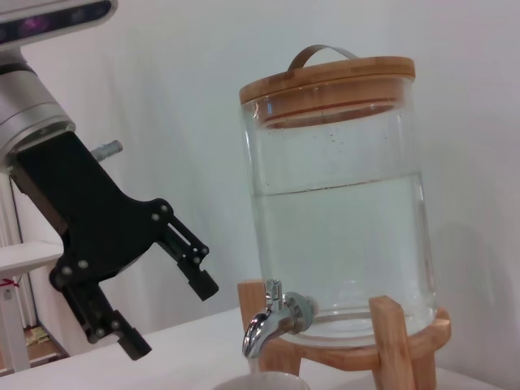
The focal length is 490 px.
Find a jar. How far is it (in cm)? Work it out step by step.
Position in the image: (335, 170)
Edge pixels: (253, 203), (421, 188)
Span in the image = √((421 − 253)² + (203 − 188)²) = 169 px
True span ≈ 14.2 cm
Depth = focal length × true span ÷ span in the image = 490 × 14.2 ÷ 169 = 41.2 cm
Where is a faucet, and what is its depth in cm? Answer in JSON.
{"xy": [289, 313], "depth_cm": 39.6}
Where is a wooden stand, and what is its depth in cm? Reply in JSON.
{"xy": [400, 361], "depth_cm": 35.6}
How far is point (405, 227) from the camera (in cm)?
39.4
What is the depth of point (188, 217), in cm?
108.0
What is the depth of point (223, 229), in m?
0.965
